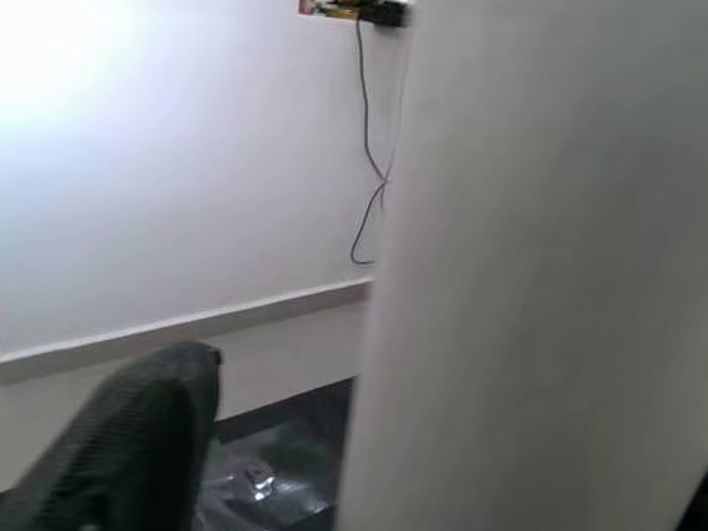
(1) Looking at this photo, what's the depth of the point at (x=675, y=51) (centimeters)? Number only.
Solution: 4.1
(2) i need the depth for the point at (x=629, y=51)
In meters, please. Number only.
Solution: 0.041
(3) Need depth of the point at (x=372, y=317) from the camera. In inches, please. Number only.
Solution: 2.4
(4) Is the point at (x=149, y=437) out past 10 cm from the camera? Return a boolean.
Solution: False
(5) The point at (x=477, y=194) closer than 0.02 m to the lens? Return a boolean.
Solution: False
